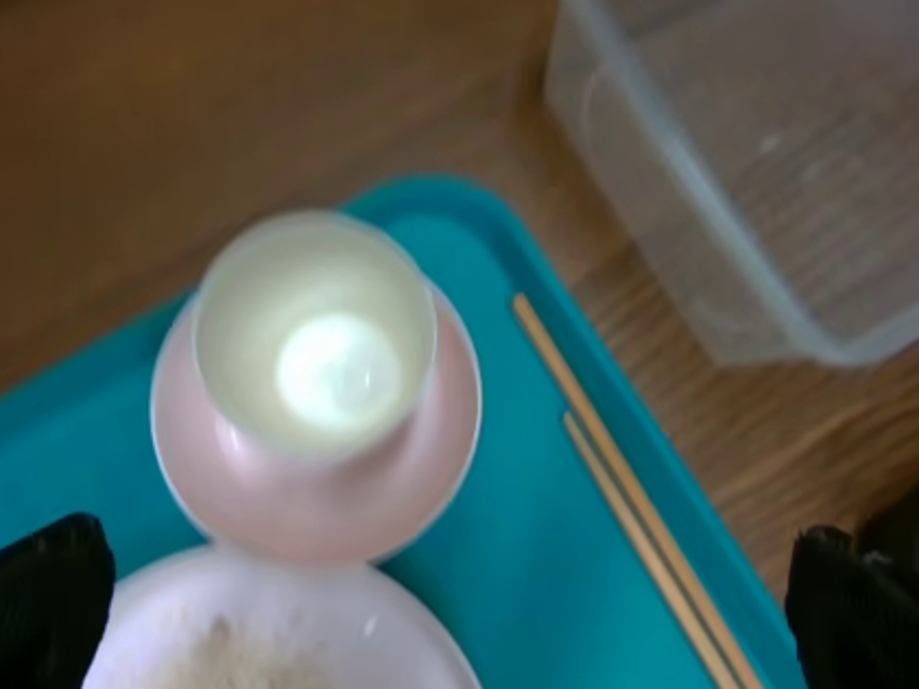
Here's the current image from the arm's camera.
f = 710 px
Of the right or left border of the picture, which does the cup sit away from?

right

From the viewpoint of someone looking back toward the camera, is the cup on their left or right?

right

